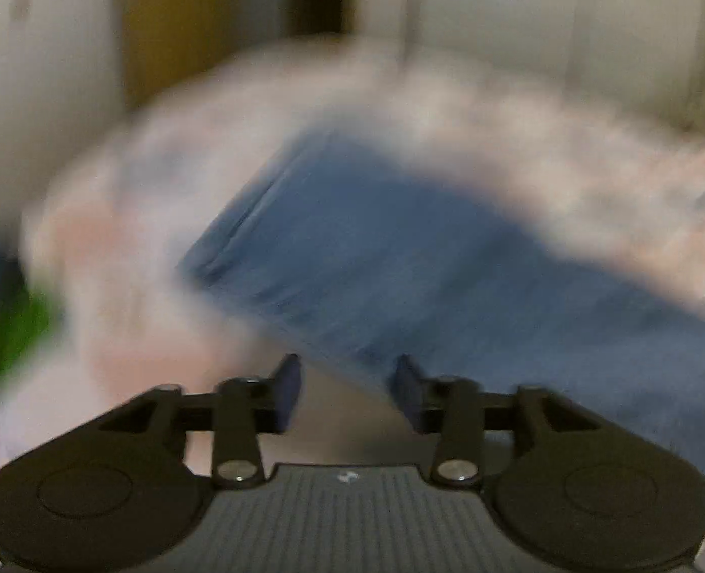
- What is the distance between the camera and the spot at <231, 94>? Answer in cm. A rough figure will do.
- about 67 cm
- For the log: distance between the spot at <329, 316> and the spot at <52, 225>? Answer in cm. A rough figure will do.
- about 42 cm
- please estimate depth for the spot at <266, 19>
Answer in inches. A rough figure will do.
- about 69 in
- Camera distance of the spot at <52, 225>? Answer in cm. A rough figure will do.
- about 39 cm
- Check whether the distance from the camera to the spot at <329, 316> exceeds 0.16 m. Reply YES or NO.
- YES
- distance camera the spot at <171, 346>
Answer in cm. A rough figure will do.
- about 28 cm
